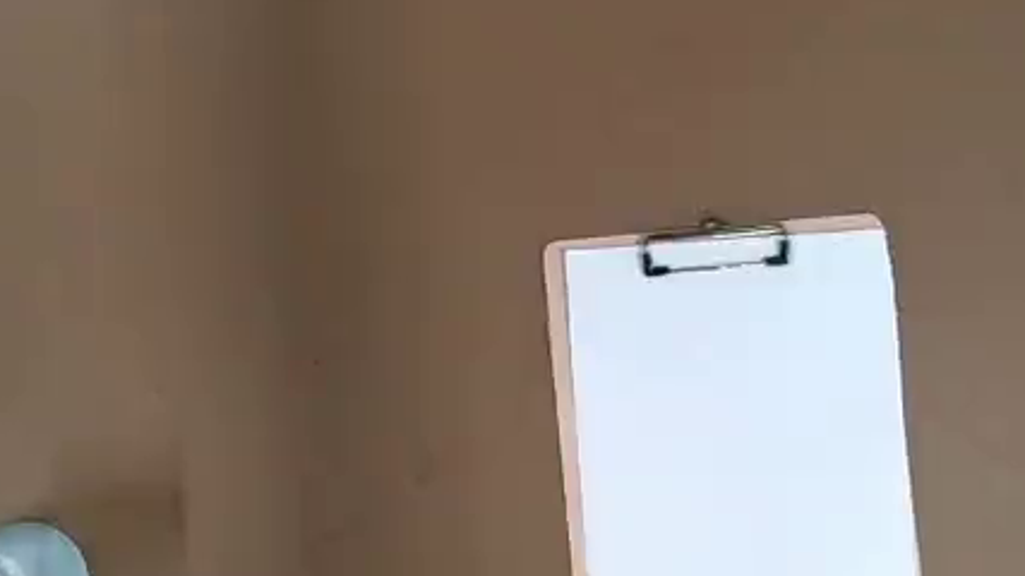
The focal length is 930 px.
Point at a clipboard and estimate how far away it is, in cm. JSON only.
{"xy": [728, 356], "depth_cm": 60.5}
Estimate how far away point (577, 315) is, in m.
0.608
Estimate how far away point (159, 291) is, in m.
0.616
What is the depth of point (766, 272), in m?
0.607
